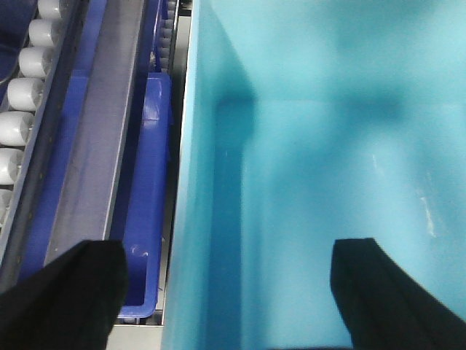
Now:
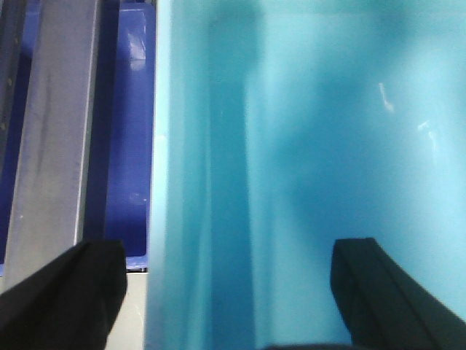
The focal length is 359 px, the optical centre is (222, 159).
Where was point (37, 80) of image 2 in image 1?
[79, 139]
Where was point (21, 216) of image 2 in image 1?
[56, 249]
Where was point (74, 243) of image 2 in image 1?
hidden
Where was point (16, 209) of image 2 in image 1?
[52, 244]
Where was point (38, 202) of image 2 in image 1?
[70, 239]
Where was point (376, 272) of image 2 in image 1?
on the gripper
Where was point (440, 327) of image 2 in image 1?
on the gripper
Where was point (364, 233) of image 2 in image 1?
hidden
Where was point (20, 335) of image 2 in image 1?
on the gripper
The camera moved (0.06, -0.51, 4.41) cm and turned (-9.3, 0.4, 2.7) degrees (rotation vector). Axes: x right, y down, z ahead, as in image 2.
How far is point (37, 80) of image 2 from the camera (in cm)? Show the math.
Match in image 1: (79, 139)
Lens distortion: small
With the camera's turn undone = (79, 139) rotated by (9.3, -0.4, -2.7) degrees = (71, 86)
Parallax in x = 71 - 37 = 34 px
Pixels from centre = 71 - 222 = -151 px
Depth = (focal length · move right - pixels from centre · move ahead) / parallax = (359 · 0.06 - (-151) · 4.41) / 34 = (21.54 - (-665.91)) / 34 = 687.45 / 34 = 20.2 cm
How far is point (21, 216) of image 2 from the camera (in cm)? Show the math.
Match in image 1: (56, 249)
Lens distortion: small
With the camera's turn undone = (56, 249) rotated by (9.3, -0.4, -2.7) degrees = (61, 197)
Parallax in x = 61 - 21 = 40 px
Pixels from centre = 61 - 222 = -161 px
Depth = (focal length · move right - pixels from centre · move ahead) / parallax = (359 · 0.06 - (-161) · 4.41) / 40 = (21.54 - (-710.01)) / 40 = 731.55 / 40 = 18.3 cm
